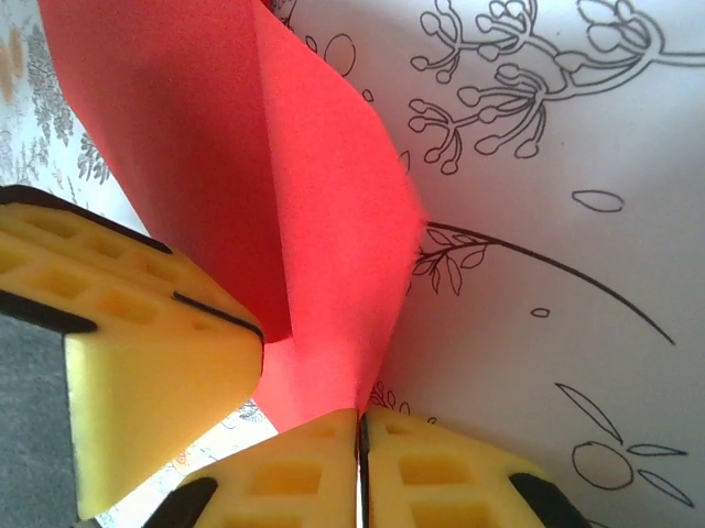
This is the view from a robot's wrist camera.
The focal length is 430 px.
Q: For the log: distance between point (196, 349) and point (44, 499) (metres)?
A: It's about 0.033 m.
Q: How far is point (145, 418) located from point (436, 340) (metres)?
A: Roughly 0.055 m in a straight line.
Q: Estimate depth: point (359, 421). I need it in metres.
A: About 0.083 m.
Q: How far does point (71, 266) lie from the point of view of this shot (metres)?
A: Approximately 0.082 m.
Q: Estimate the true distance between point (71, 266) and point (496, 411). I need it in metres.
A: 0.085 m
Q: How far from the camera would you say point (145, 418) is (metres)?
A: Somewhere near 0.075 m.
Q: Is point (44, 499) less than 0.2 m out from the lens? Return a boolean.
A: True
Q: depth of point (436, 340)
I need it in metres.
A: 0.085 m or so.
